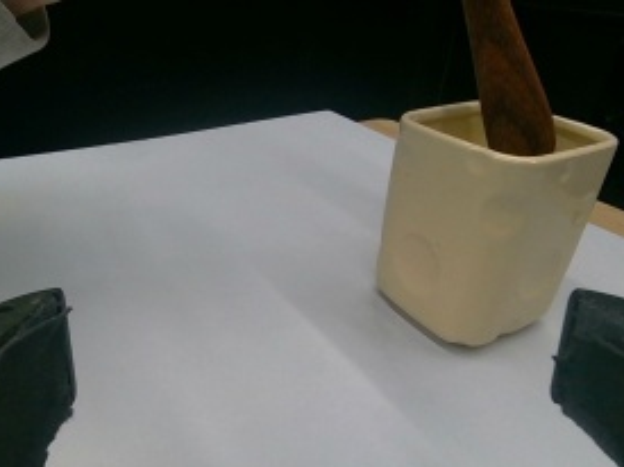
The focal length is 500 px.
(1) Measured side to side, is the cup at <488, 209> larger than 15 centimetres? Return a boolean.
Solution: False
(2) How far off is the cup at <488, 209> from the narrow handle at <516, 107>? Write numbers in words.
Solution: Five centimetres
